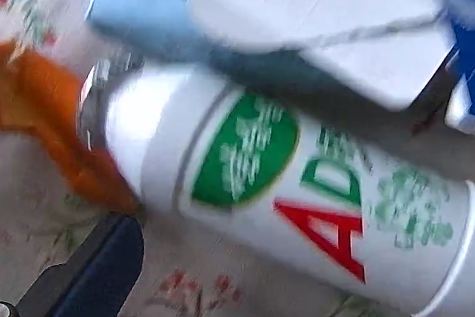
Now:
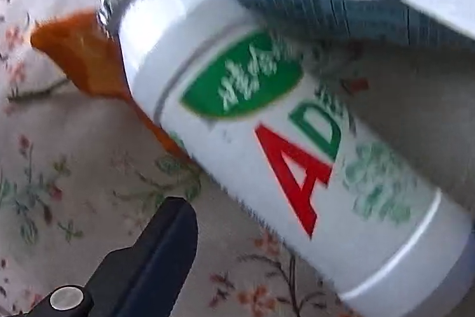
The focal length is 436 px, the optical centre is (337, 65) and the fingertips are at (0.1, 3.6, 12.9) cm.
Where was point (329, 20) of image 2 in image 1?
[234, 66]
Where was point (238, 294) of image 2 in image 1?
out of view
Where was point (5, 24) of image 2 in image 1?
out of view
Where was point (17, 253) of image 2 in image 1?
out of view
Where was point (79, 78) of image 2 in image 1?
out of view
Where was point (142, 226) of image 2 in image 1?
[65, 253]
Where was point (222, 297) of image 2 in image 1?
out of view
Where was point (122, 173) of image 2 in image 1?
[34, 207]
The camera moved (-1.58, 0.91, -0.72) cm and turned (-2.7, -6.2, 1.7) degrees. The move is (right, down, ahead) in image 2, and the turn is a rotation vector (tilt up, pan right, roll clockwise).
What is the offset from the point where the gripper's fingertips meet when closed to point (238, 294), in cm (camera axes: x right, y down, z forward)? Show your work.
Same point in image 1: out of view, so can't triangulate
Depth by eye ~ 13.8 cm
Right of the camera ~ -3.5 cm
Down from the camera ~ 8.2 cm
Offset = (right, down, depth) - fingertips = (-3.5, 8.2, 13.8) - (0.1, 3.6, 12.9) = (-3.6, 4.6, 0.9) cm
Between the fingers? no
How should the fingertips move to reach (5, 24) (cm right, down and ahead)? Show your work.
Same point in image 1: out of view, so can't triangulate
Depth by eye ~ 16.7 cm
Right of the camera ~ -16.2 cm
Down from the camera ~ -2.0 cm
Offset = (right, down, depth) - fingertips = (-16.2, -2.0, 16.7) - (0.1, 3.6, 12.9) = (-16.3, -5.6, 3.8) cm
Between the fingers? no
